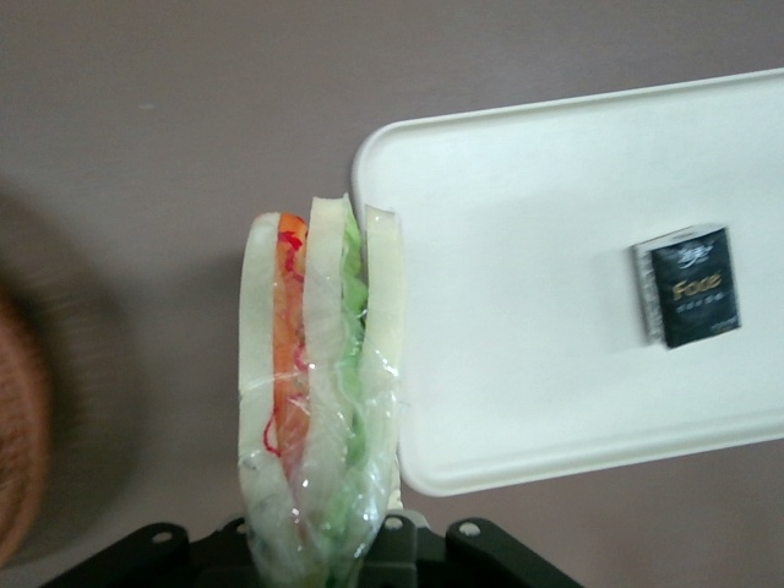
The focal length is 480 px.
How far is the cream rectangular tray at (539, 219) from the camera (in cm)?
35.6
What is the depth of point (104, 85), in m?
0.294
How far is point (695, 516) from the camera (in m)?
0.385
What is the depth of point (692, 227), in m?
0.331
